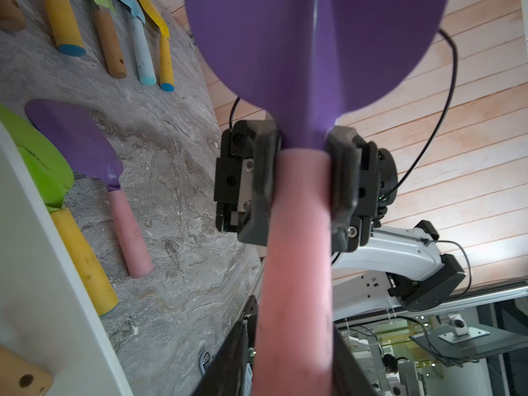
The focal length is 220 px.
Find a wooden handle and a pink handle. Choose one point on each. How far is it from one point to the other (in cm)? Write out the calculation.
Wooden handle: pixel (105, 26), depth ≈ 30.0 cm
Pink handle: pixel (138, 261), depth ≈ 26.4 cm
Offset in the image plane ≈ 29.7 cm
Depth offset = 30.0 - 26.4 = 3.6 cm
Straight-line distance = √(offset in the image plane² + depth offset²) = √(29.7² + 3.6²) = 29.9 cm
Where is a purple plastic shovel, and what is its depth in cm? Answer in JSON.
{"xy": [63, 121], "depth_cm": 22.6}
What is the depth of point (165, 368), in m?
0.285
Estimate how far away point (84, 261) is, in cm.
19.8
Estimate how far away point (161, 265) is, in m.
0.323
